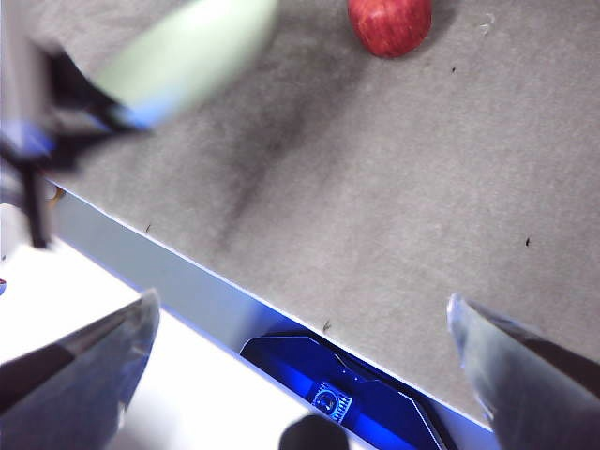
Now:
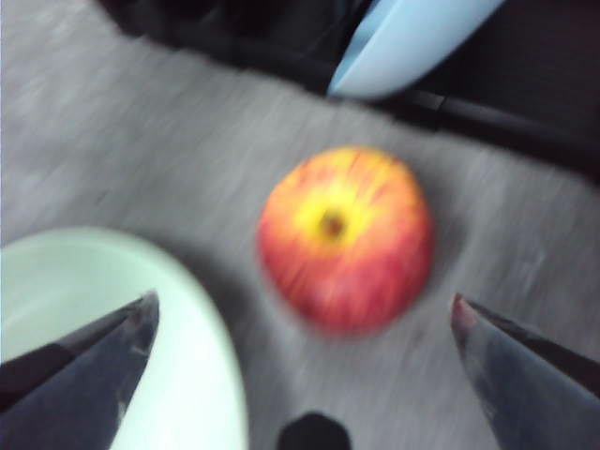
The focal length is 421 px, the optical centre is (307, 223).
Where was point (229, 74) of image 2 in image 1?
out of view
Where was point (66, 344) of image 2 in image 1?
on the gripper
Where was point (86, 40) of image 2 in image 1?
out of view
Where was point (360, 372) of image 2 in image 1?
[396, 85]
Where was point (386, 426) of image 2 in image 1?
[408, 104]
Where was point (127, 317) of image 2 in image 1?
on the gripper
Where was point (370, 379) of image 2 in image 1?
[401, 87]
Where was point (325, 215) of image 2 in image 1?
out of view
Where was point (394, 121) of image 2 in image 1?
out of view
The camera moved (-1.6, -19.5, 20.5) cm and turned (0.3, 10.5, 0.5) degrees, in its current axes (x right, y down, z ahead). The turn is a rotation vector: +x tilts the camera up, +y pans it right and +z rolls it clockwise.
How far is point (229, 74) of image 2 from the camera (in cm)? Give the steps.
In image 1: out of view, so can't triangulate
Depth ~ 26.6 cm
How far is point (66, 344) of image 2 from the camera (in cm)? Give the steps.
In image 1: it moves with the camera, so can't triangulate
Depth ~ 9.5 cm
